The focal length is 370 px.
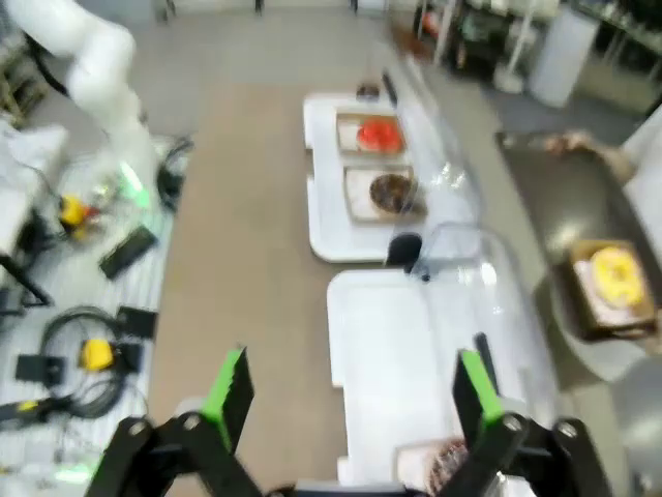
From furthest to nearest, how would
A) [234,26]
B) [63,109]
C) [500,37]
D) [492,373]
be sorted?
1. [234,26]
2. [500,37]
3. [63,109]
4. [492,373]

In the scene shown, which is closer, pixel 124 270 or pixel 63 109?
pixel 124 270

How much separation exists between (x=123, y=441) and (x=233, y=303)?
0.504 meters

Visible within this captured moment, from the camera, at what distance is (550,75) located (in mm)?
2478

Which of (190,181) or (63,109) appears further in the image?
(63,109)

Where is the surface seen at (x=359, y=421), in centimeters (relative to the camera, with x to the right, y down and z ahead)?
(3.9, 22.6, 47.8)

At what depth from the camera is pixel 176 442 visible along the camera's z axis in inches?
3.43

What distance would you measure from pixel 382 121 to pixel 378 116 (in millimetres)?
26

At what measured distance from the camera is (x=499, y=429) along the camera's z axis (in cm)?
8.6

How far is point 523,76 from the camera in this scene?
110.68 inches

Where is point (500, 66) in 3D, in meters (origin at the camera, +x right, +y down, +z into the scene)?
(1.430, -1.604, 2.661)

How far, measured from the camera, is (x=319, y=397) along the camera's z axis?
0.502 metres

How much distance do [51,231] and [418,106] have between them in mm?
905

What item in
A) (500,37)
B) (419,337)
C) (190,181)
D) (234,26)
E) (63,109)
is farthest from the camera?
(234,26)

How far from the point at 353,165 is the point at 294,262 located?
255 millimetres

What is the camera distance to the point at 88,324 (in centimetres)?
66.4

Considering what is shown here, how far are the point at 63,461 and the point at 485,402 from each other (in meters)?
0.746

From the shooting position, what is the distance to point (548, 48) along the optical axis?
2349mm

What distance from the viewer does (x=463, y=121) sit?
236.8 centimetres

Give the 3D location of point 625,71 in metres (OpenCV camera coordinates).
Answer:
(4.423, -2.775, 3.854)

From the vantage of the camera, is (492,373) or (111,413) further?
(111,413)

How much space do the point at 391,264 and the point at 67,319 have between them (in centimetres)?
66.6

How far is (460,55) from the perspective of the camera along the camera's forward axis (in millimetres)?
2580
